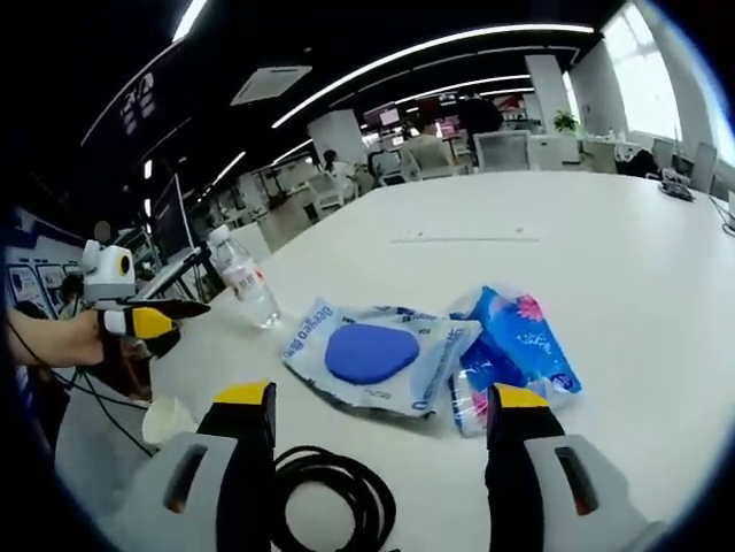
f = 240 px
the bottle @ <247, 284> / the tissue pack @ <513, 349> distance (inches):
13.8
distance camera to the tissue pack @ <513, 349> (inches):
7.1
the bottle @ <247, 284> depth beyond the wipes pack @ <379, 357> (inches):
3.8
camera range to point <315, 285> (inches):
17.3
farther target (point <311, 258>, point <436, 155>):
point <436, 155>
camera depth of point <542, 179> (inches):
23.5
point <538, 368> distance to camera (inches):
6.4
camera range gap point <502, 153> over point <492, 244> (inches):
43.3
